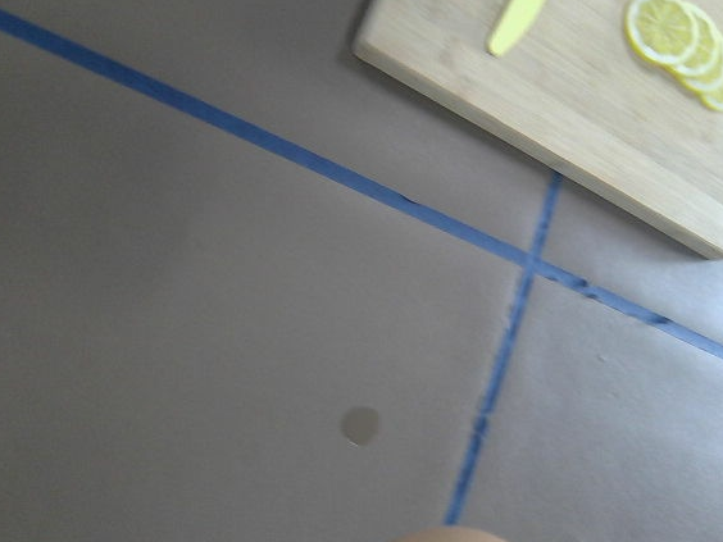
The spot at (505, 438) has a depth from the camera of 37.6 centimetres.
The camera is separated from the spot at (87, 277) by 29.1 centimetres.
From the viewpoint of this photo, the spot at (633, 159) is 40.9 centimetres away.
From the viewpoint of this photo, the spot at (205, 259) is 31.2 centimetres away.
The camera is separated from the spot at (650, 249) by 43.3 centimetres.
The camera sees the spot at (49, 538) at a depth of 27.7 centimetres.
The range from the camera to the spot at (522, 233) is 38.9 centimetres.
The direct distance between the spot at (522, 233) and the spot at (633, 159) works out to 10.1 centimetres.
